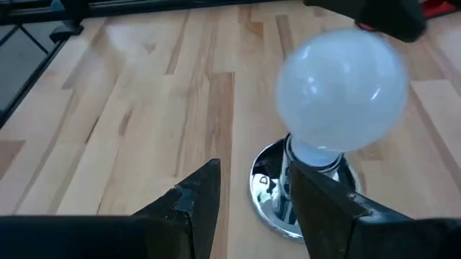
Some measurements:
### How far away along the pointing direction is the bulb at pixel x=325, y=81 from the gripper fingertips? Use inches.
0.6 inches

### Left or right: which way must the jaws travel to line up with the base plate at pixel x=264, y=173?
Right

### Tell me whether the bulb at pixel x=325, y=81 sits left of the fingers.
No

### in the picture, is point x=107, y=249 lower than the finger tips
Yes

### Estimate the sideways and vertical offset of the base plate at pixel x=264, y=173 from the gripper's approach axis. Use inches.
0.8 inches right, then 2.5 inches down

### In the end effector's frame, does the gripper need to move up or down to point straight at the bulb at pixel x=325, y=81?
Up

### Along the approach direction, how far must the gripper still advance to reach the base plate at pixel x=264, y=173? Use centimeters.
10.3 centimeters

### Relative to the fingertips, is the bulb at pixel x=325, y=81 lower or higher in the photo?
Higher

